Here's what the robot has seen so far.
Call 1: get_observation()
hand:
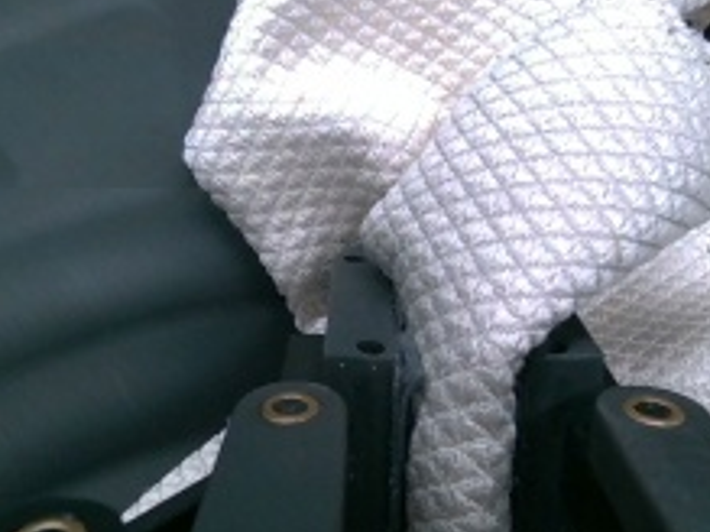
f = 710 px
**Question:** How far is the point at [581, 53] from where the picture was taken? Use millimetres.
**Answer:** 91mm

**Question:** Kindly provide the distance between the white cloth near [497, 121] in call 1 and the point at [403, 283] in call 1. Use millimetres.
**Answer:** 25mm

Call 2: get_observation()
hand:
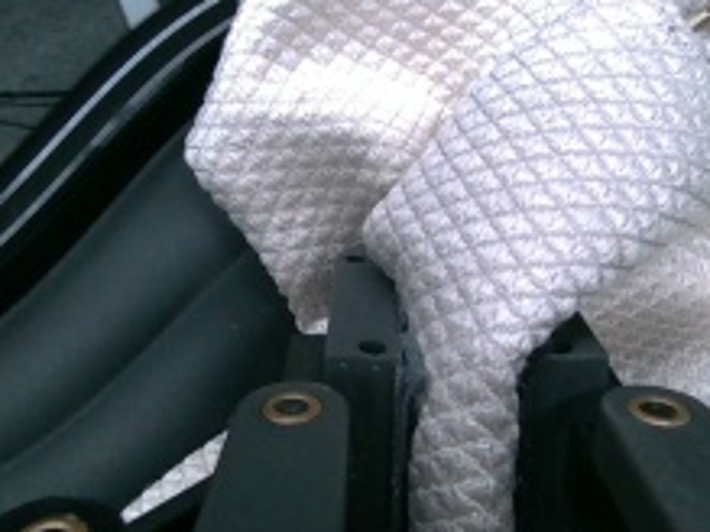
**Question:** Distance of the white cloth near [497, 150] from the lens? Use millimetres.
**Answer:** 88mm

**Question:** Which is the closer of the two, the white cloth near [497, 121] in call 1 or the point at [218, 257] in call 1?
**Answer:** the white cloth near [497, 121] in call 1

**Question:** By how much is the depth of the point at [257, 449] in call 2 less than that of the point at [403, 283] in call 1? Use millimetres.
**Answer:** 31mm

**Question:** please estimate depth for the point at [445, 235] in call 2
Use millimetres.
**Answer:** 89mm

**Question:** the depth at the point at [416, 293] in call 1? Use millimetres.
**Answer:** 93mm

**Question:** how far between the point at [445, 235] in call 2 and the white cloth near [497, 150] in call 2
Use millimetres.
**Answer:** 12mm

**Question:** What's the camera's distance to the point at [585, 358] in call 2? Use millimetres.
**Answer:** 78mm

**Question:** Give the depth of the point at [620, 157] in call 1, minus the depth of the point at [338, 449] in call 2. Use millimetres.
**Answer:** 21mm

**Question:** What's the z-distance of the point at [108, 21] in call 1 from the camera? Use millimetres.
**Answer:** 209mm

